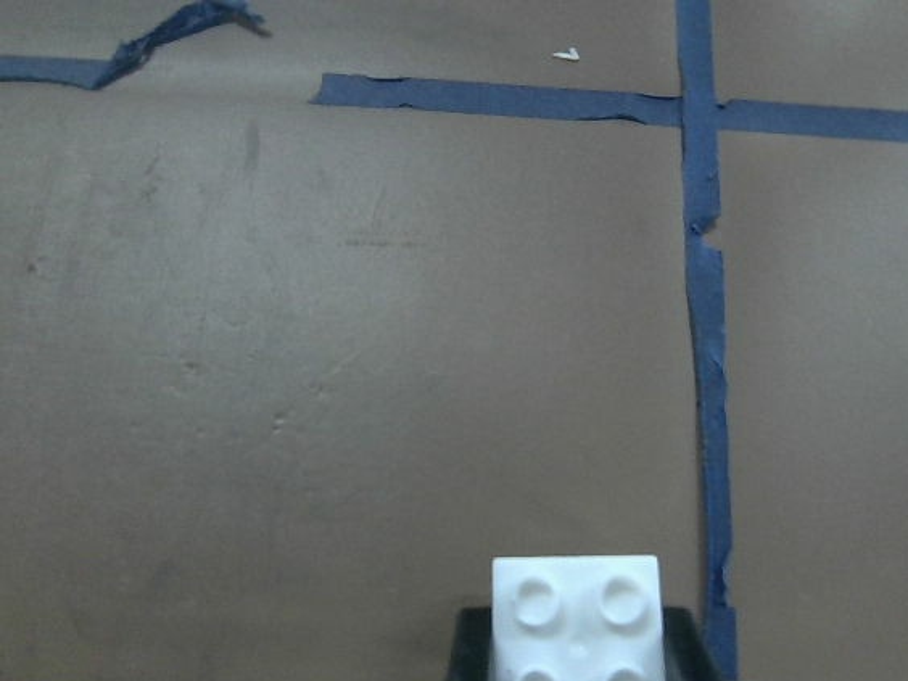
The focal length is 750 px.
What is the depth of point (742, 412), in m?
0.18
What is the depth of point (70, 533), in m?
0.17
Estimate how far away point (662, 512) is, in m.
0.18
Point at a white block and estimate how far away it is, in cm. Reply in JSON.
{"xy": [577, 620], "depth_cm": 13.6}
